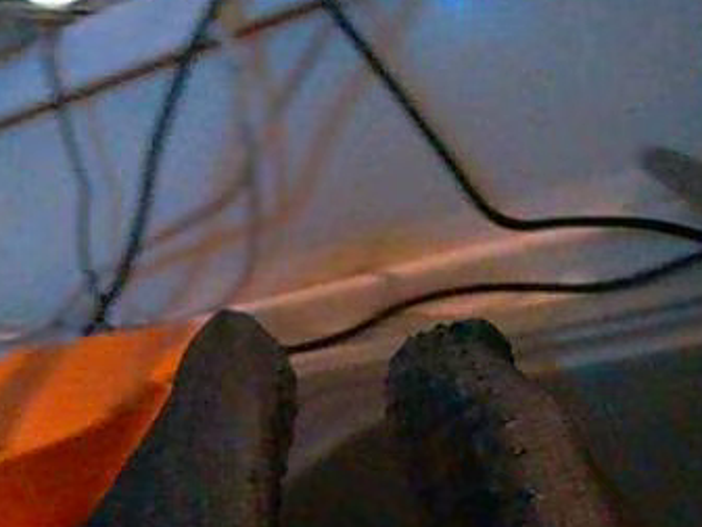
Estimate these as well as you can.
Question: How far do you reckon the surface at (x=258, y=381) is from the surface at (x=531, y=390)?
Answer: About 0.028 m.

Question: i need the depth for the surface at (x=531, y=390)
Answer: I'd estimate 0.083 m.

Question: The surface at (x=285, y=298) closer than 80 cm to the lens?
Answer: Yes

